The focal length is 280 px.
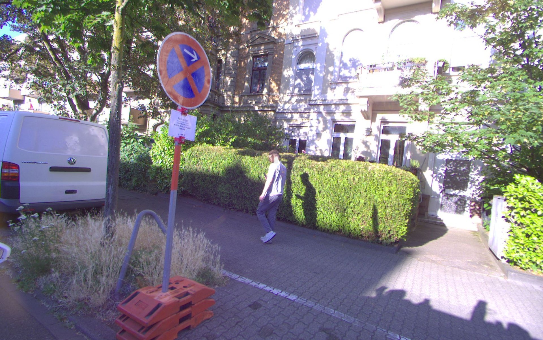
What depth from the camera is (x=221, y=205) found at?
824 centimetres

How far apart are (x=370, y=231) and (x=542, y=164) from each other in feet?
13.1

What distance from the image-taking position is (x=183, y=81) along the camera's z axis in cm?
234

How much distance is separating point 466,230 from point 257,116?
981cm

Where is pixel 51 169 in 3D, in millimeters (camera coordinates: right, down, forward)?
(-3791, -140, 4771)

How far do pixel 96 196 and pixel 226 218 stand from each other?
3.05 metres

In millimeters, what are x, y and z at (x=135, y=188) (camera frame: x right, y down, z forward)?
(-5110, 375, 10372)

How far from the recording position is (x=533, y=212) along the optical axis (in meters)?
5.19

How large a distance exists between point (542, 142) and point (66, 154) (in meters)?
7.94

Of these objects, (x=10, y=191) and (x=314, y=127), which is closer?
(x=10, y=191)

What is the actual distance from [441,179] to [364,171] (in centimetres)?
666

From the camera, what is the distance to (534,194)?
195 inches

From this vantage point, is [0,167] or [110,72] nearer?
[110,72]

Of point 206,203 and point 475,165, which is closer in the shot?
point 206,203

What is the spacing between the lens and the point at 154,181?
1058 cm

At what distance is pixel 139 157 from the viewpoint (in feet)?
33.8

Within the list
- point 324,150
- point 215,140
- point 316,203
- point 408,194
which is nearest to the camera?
point 408,194

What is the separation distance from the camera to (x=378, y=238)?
5.95 meters

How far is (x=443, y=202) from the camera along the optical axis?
10.7m

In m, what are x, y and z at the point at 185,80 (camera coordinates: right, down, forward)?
(-0.73, -0.78, 2.36)

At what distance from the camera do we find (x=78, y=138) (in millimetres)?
5182

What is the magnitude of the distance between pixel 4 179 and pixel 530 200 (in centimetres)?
860

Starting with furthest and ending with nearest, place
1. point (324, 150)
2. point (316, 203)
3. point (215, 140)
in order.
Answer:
point (324, 150)
point (215, 140)
point (316, 203)
